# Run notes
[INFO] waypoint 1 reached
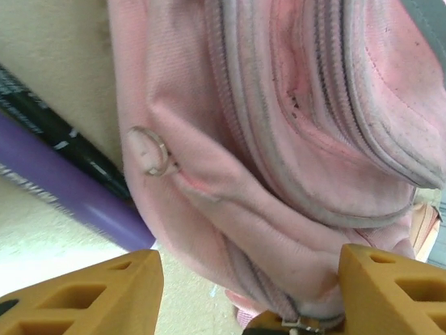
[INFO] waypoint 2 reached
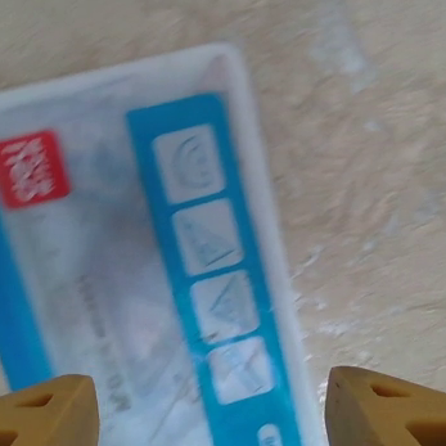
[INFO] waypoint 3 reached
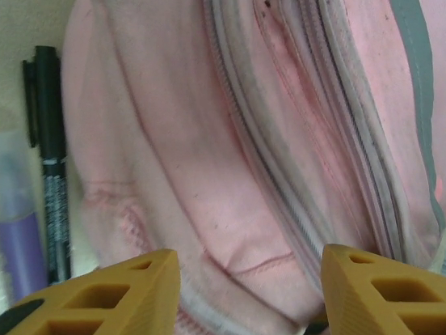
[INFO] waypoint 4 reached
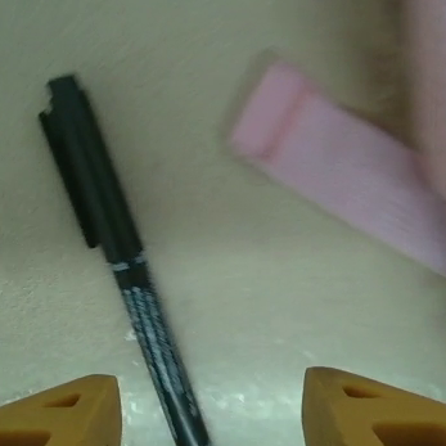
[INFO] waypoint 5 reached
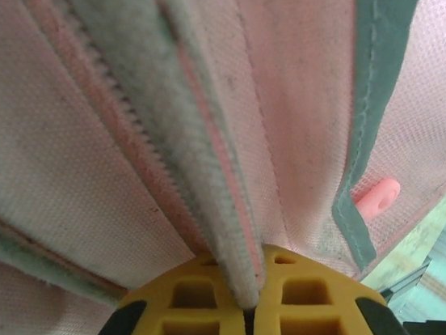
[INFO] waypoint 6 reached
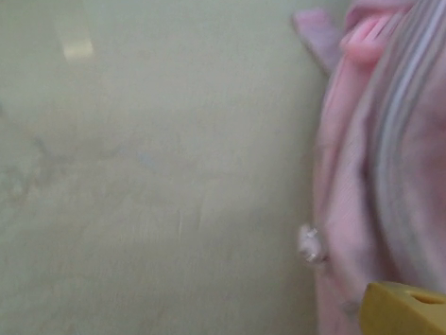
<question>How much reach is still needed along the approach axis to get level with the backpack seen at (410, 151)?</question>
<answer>2.2 inches</answer>
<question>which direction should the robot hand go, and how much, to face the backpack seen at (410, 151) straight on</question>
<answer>3.3 inches right, 0.7 inches up</answer>
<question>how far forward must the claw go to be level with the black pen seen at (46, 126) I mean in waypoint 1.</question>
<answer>1.0 inches</answer>
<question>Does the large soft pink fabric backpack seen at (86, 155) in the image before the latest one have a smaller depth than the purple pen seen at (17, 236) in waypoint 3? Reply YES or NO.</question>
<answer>YES</answer>
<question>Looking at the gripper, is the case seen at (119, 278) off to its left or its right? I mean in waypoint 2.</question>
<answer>left</answer>
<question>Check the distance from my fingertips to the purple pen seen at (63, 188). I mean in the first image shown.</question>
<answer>2.6 inches</answer>
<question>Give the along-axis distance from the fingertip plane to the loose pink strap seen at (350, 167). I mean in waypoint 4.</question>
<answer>2.4 inches</answer>
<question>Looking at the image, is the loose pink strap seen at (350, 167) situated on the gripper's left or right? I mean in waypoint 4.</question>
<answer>right</answer>
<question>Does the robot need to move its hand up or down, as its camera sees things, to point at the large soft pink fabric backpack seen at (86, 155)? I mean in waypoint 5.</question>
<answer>up</answer>
